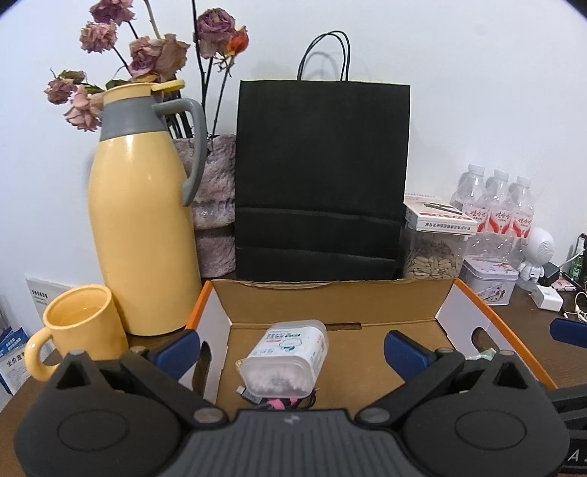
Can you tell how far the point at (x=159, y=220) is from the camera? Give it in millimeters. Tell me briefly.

It's about 297 mm away.

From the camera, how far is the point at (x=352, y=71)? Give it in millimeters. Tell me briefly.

Its depth is about 438 mm.

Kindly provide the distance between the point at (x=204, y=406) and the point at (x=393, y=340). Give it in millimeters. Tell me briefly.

That's roughly 98 mm.

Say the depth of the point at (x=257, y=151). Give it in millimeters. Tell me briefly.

Roughly 406 mm from the viewpoint.

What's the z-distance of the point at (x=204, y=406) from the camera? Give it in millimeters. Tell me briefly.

I'd say 59 mm.

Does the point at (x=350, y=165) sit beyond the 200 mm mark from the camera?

yes

